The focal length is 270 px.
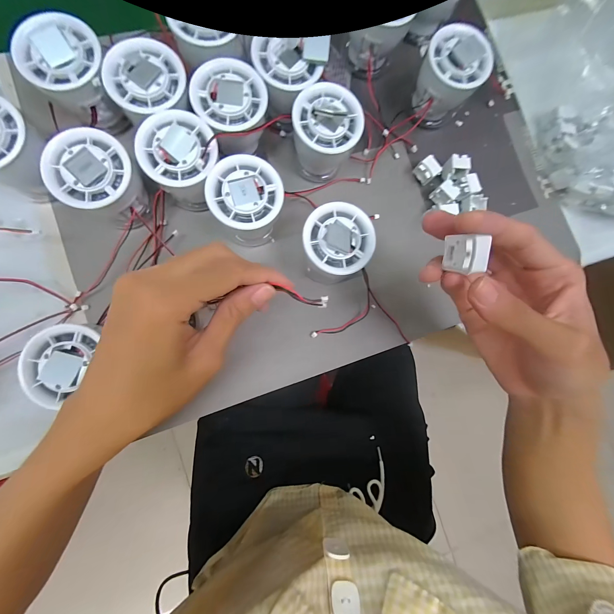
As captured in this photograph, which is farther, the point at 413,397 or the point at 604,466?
the point at 604,466

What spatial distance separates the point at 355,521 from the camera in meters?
0.256

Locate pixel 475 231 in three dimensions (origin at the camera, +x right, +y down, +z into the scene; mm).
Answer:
(89, -40, 140)

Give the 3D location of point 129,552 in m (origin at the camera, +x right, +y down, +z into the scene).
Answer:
(-0.263, 0.364, 0.395)

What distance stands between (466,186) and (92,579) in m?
0.670

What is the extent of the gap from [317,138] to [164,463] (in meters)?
0.526

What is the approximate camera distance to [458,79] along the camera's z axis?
0.235m

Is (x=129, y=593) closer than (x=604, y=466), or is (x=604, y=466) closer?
(x=129, y=593)

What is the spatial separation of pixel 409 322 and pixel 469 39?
252mm

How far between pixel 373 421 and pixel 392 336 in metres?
0.246

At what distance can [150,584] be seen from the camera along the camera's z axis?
398 millimetres

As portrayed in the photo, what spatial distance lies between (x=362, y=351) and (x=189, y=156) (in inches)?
8.65

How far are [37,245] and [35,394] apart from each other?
139 millimetres

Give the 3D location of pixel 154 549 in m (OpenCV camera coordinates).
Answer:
(-0.236, 0.376, 0.414)

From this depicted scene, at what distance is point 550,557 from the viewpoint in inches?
9.40

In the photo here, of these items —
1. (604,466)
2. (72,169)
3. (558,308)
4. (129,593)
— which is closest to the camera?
(558,308)

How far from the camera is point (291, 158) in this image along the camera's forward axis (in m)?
0.266

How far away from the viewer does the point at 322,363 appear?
0.851 ft

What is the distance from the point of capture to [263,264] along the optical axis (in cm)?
25.4

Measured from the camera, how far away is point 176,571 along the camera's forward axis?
1.374 feet

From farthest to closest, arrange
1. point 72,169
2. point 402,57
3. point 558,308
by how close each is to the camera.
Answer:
point 402,57
point 72,169
point 558,308

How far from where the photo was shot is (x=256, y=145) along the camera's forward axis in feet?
0.844

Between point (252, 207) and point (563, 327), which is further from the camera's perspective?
point (252, 207)
